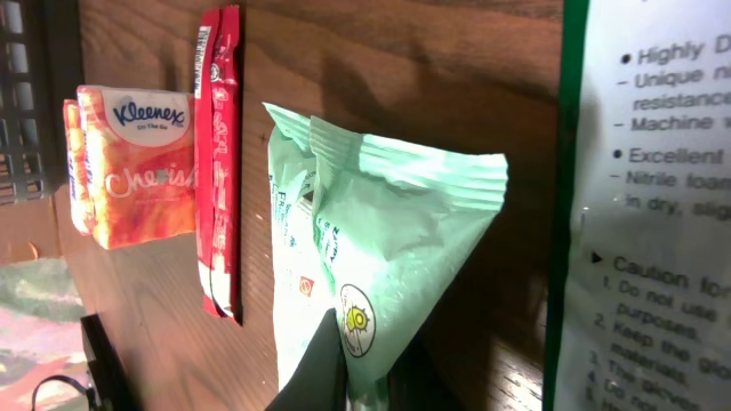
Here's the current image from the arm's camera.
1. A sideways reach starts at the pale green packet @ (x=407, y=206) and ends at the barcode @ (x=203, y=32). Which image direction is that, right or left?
left
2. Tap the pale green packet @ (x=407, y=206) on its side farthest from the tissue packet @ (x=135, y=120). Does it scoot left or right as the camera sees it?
left
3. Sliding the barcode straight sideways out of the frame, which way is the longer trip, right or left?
right
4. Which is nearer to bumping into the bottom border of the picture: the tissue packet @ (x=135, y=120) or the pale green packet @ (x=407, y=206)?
the pale green packet
